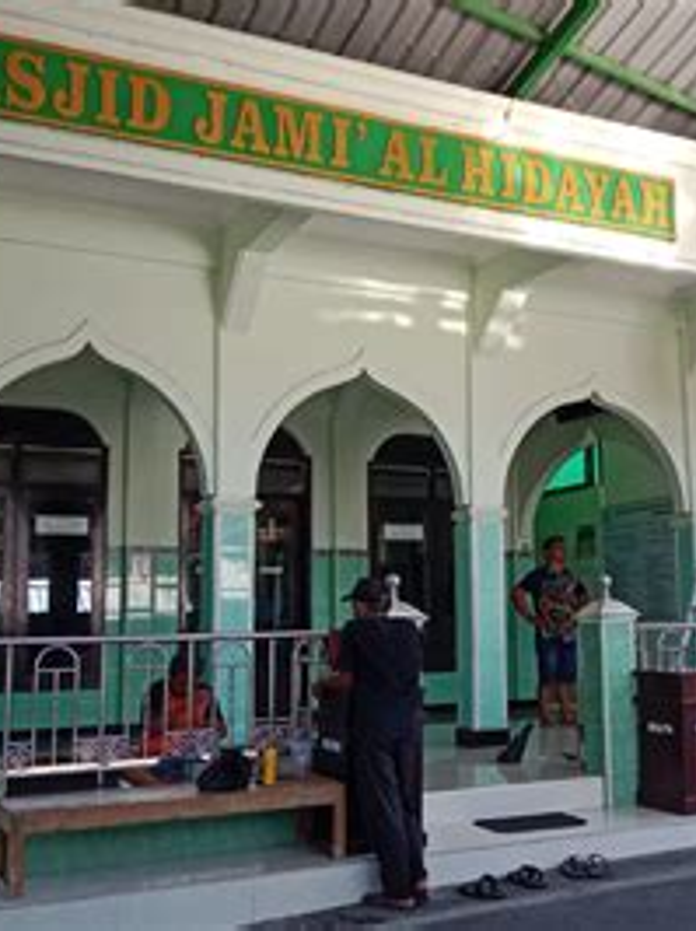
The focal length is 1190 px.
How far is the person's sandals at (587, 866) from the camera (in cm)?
581.6
